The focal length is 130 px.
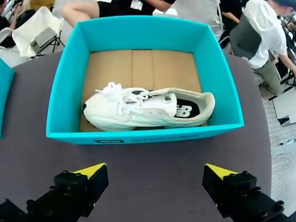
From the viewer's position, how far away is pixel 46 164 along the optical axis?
28.2 cm

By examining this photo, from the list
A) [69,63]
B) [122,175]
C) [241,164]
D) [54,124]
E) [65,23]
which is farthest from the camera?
[65,23]

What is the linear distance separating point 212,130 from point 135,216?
0.280 metres

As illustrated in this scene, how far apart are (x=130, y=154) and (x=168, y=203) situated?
0.166 m

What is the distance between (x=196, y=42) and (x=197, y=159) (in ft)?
1.179

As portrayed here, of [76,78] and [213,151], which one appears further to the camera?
[213,151]

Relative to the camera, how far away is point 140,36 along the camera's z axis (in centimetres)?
35.6

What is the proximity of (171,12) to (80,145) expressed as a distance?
7.627 feet

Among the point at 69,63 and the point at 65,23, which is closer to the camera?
the point at 69,63

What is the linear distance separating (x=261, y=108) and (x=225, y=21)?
51.30 inches

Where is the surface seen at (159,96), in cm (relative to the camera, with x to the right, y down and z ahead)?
(2.2, -3.0, 26.6)

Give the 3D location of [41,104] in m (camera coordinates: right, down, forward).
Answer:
(-0.348, -0.027, 0.334)

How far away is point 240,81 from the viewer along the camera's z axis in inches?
16.93

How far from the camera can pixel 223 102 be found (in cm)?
28.4

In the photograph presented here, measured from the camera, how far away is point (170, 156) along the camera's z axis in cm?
32.4

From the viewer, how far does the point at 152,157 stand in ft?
1.047

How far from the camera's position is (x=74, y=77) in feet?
0.958

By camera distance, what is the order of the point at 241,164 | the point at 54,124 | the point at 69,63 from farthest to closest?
the point at 241,164 → the point at 69,63 → the point at 54,124

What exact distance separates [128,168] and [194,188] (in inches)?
7.26

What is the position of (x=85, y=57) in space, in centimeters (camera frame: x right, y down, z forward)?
(-19.1, -16.2, 35.2)

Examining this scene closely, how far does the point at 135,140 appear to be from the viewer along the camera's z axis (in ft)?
0.833

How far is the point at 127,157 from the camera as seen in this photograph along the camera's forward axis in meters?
0.315
